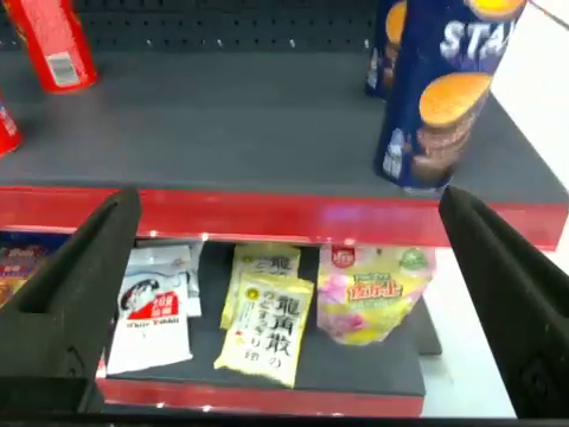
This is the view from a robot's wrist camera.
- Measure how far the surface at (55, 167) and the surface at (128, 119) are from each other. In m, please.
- 0.097m
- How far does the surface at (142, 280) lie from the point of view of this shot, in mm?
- 687mm
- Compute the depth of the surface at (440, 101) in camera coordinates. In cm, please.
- 26.2cm
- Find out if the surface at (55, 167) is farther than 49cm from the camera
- no
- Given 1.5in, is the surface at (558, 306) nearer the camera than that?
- no
